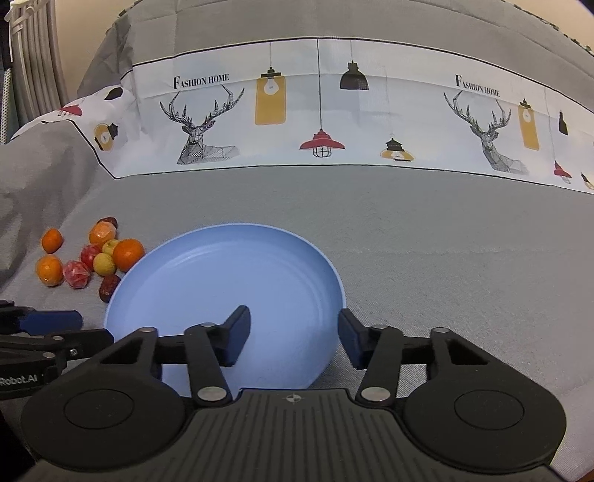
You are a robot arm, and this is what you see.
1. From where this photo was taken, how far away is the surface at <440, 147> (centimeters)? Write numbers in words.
Forty-seven centimetres.
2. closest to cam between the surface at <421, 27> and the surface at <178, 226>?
The surface at <178, 226>.
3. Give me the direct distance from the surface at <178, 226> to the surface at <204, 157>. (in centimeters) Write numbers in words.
Twenty-one centimetres.
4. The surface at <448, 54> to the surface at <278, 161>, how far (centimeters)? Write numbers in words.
Forty-six centimetres.
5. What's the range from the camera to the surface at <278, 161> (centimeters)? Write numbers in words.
Forty-six centimetres.
